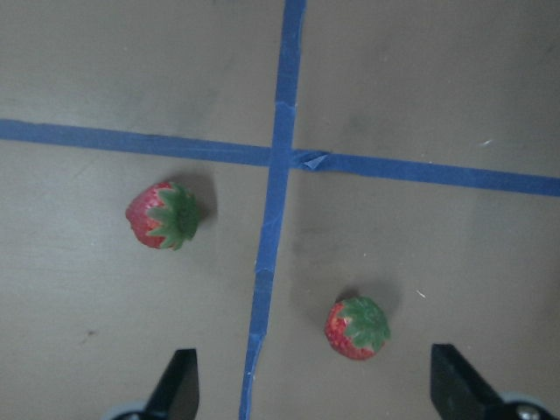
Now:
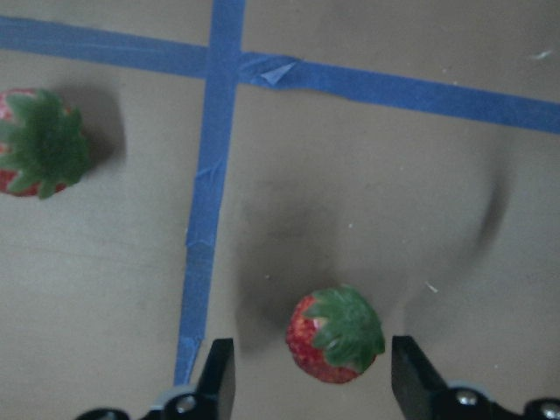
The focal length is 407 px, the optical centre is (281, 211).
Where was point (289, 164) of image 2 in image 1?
[323, 217]
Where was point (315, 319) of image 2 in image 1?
[345, 318]
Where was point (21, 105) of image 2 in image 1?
[168, 197]
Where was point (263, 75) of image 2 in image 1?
[306, 163]
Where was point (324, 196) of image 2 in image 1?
[346, 236]
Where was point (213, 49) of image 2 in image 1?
[274, 149]
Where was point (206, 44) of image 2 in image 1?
[270, 146]
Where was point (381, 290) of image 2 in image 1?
[386, 297]
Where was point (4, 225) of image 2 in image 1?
[136, 263]
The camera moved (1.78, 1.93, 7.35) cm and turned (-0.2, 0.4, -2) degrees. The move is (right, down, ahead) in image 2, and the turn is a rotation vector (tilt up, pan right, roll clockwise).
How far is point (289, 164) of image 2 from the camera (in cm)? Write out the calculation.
In image 1: (323, 217)
Lens distortion: small
Corrected for the turn = (323, 217) rotated by (0.2, -0.4, 2) degrees = (320, 217)
Shift in y = 217 − 164 = 53 px
Pixels from centre = 217 − 211 = 6 px
Depth = (focal length × move down − pixels from centre × move ahead) ÷ shift = (407 × 1.93 − 6 × 7.35) ÷ 53 = (785.51 − 44.1) ÷ 53 = 741.41 ÷ 53 = 14.0 cm
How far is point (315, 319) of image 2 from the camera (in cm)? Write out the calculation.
In image 1: (345, 318)
Lens distortion: small
Corrected for the turn = (345, 318) rotated by (0.2, -0.4, 2) degrees = (338, 318)
Shift in x = 338 − 315 = 23 px
Pixels from centre = 338 − 281 = 57 px
Depth = (focal length × move right − pixels from centre × move ahead) ÷ shift = (407 × 1.78 − 57 × 7.35) ÷ 23 = (724.46 − 418.95) ÷ 23 = 305.51 ÷ 23 = 13.3 cm
